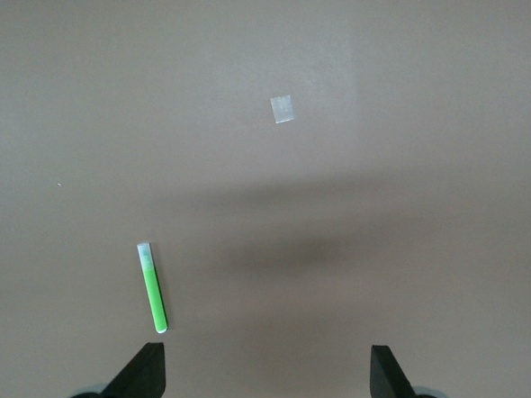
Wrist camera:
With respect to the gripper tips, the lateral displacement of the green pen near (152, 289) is 18.0 cm left.
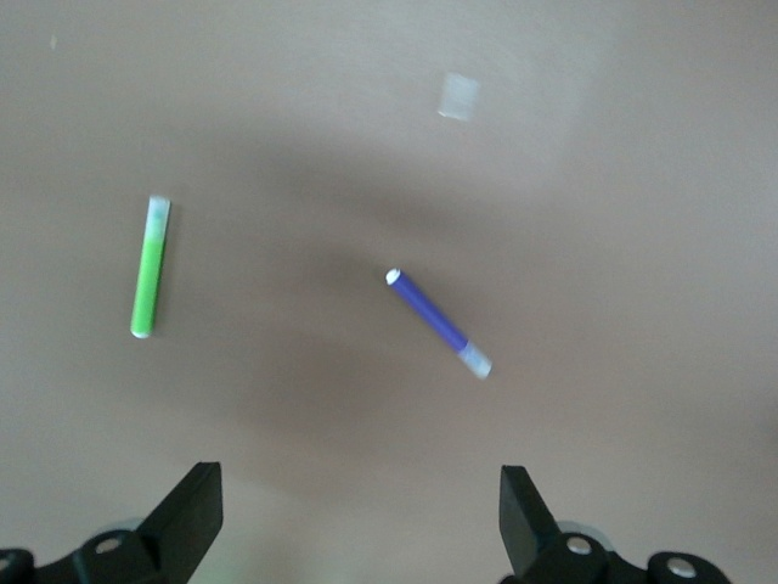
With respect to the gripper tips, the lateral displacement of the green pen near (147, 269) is 20.4 cm left.
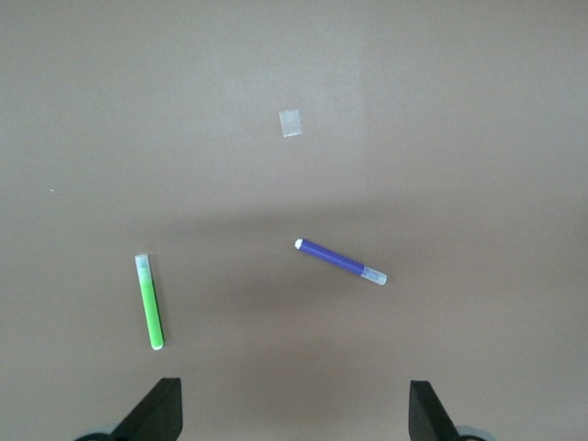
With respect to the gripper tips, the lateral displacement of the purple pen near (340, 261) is 3.5 cm right.
